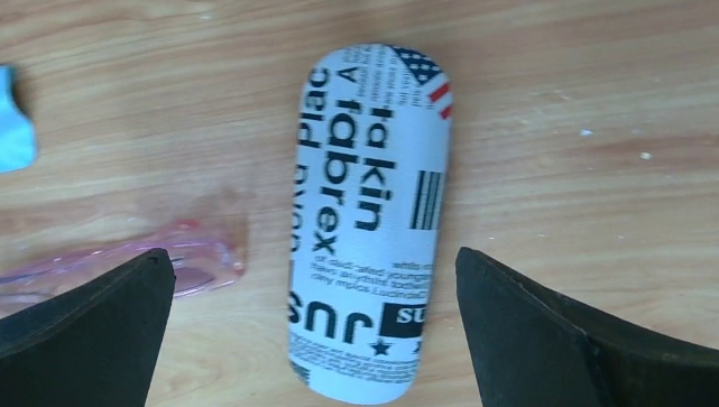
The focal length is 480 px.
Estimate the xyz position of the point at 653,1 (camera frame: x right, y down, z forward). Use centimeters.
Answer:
(11.7, -8.1, 20.4)

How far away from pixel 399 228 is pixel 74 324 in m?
0.126

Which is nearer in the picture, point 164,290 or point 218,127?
point 164,290

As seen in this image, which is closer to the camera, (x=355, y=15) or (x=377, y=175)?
(x=377, y=175)

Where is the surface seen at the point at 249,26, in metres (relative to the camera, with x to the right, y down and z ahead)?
(-0.050, -0.080, 0.213)

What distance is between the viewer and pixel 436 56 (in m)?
0.213

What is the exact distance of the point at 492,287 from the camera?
0.123 meters

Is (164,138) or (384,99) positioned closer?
(384,99)

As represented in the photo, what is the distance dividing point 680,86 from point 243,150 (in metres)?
0.190

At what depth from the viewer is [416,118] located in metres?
0.184

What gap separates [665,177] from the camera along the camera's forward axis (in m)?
0.221

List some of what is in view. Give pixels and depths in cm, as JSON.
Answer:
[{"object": "sunglasses", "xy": [200, 258], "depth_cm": 24.1}]

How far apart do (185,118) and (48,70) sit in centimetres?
7.3

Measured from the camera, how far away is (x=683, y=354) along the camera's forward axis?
0.074 metres

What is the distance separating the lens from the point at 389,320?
201mm

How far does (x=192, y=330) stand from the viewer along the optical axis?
0.251 meters

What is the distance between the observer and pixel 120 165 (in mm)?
231

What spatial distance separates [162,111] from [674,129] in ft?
0.749
